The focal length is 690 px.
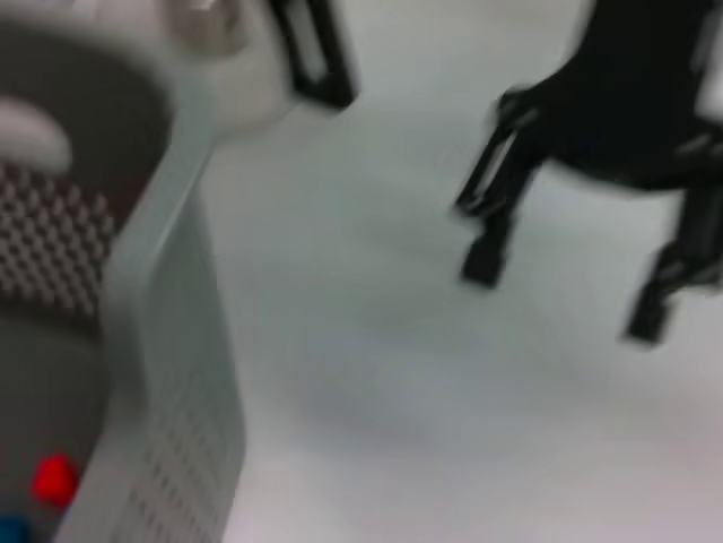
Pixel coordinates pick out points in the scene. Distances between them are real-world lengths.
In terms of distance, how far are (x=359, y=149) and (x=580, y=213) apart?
0.129m

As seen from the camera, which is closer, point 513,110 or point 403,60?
point 513,110

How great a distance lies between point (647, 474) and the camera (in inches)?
11.77

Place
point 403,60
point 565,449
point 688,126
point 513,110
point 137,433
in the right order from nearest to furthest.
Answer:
point 137,433
point 688,126
point 513,110
point 565,449
point 403,60

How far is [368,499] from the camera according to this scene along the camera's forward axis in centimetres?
28.9

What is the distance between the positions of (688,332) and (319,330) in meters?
0.181

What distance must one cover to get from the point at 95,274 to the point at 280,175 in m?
0.141

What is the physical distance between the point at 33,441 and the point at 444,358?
0.186m

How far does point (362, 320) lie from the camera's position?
1.109 ft

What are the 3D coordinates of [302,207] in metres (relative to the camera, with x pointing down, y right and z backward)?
(-0.038, -0.029, -0.378)

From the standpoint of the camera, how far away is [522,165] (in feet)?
0.843

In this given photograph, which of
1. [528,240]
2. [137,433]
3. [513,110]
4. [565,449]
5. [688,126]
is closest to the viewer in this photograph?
[137,433]

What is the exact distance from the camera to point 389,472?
0.970ft

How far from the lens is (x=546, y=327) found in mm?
339

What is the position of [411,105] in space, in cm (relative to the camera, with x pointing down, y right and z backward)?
(-10.5, 3.5, -42.6)

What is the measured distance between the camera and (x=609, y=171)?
0.740 ft

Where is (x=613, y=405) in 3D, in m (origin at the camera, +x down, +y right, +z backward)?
(0.059, 0.118, -0.317)

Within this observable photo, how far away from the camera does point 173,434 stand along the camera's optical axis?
18.4cm

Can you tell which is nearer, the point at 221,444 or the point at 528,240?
the point at 221,444

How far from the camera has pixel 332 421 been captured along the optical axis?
1.011 ft

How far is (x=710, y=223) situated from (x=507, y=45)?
0.919ft

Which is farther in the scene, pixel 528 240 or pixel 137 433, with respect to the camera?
pixel 528 240

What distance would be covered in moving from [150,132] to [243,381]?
0.512 ft
